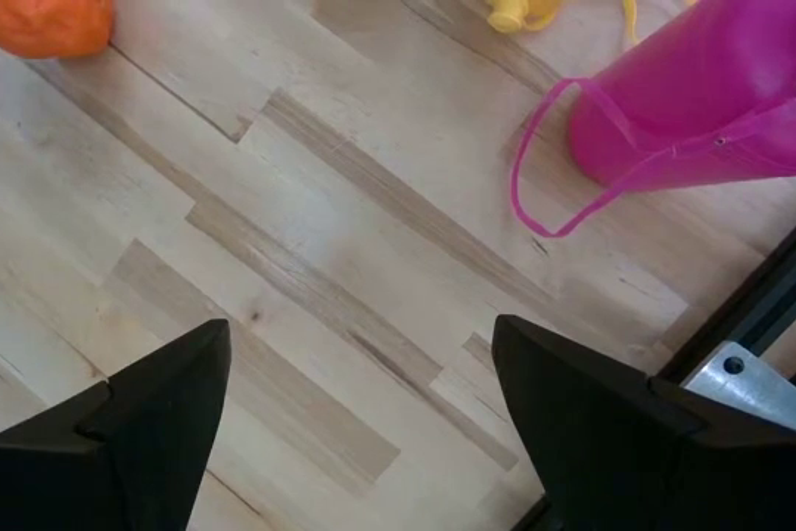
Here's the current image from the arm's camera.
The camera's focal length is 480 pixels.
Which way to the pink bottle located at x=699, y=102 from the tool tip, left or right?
right
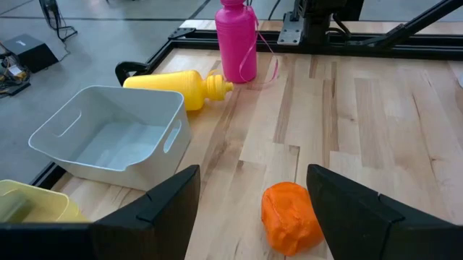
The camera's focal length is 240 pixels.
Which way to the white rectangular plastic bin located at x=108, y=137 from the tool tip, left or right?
left
